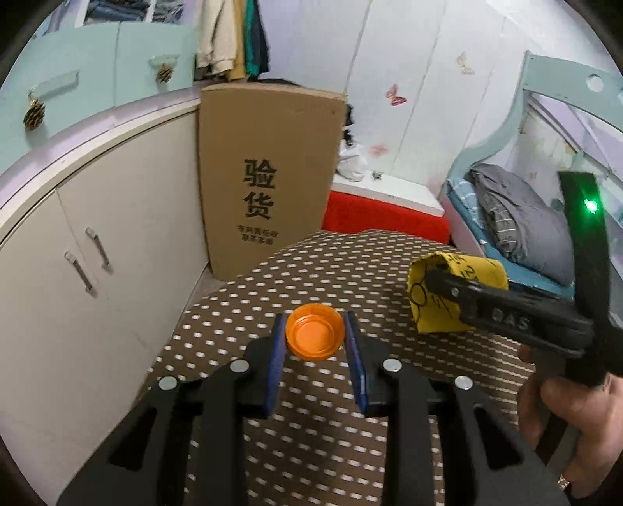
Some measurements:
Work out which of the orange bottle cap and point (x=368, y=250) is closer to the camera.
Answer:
That would be the orange bottle cap.
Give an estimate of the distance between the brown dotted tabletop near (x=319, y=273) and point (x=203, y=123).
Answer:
Somewhere around 65.0 centimetres.
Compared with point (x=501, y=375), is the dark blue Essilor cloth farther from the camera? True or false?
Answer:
I can't find the dark blue Essilor cloth in this picture.
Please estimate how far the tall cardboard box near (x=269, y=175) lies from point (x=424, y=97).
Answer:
roughly 104.8 centimetres
